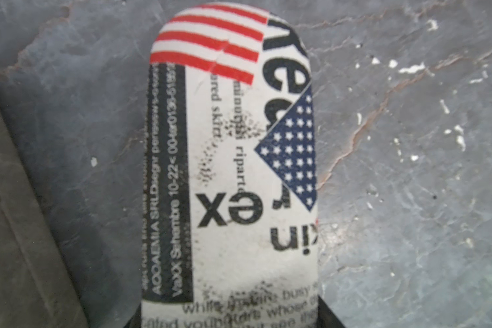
Relative to the jaws, the side-to-side position of the eyeglass case seen at column 229, row 179 is 0.2cm to the left.
In this camera frame, the fingers aim at the eyeglass case seen at column 229, row 179 once they move up.
